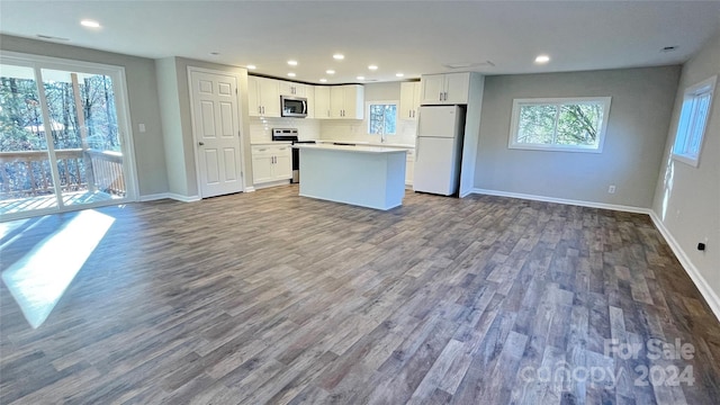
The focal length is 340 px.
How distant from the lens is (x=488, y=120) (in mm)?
6547

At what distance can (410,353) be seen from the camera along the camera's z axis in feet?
6.58

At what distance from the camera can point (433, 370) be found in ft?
6.12

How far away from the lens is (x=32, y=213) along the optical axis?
4.57 metres

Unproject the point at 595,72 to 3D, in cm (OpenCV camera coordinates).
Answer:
(386, -213, 551)

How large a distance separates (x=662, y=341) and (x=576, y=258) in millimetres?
1434

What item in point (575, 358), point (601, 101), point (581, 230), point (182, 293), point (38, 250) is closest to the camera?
point (575, 358)

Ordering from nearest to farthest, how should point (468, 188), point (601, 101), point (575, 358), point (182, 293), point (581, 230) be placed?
point (575, 358) < point (182, 293) < point (581, 230) < point (601, 101) < point (468, 188)

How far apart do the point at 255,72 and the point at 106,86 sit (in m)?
2.48

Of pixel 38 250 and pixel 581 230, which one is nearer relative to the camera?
pixel 38 250

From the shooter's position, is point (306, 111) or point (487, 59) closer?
point (487, 59)

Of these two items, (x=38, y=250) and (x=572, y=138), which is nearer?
(x=38, y=250)

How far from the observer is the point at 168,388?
1.69 m

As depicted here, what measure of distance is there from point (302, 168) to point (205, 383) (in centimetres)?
475

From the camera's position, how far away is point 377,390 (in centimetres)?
171

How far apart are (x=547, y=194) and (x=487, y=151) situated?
135cm

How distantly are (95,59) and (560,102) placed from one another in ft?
24.2

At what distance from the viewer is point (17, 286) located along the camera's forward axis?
273cm

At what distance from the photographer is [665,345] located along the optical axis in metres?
2.13

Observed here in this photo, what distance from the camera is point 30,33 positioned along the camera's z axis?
154 inches

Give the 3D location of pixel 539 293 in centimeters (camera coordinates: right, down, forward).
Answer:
(149, 75, 279)

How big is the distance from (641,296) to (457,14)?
2.81 m

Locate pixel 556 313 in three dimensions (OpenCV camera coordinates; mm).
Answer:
(1449, 818, 2486)
